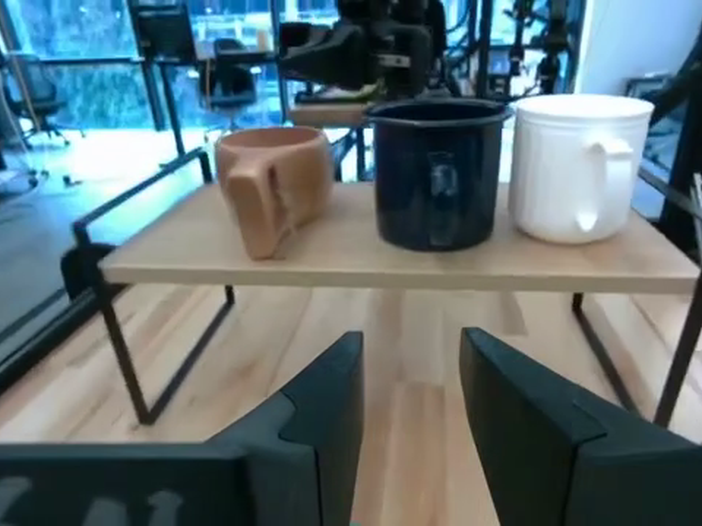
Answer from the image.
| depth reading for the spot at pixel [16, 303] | 220.4 cm. |
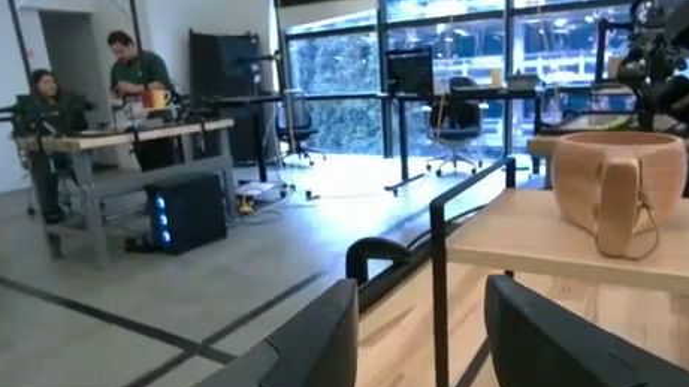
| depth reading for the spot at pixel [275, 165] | 486.3 cm. |
